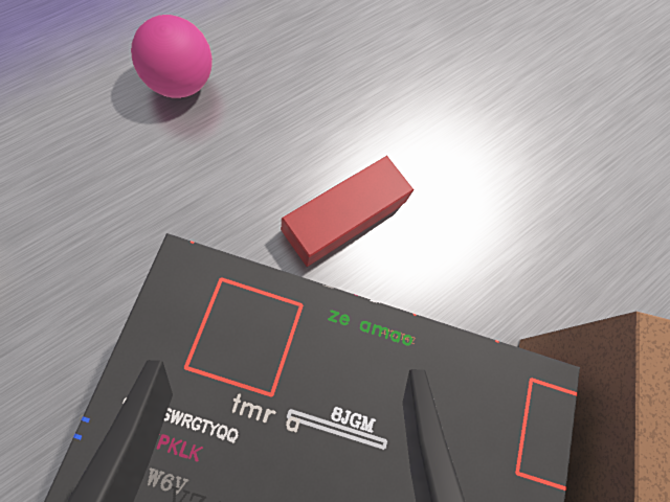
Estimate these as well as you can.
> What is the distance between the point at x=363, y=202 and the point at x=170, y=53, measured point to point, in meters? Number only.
0.127
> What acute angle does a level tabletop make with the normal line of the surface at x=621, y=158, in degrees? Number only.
90
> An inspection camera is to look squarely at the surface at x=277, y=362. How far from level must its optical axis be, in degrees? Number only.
90
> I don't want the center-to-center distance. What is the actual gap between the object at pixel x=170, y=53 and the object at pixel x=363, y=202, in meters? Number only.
0.091
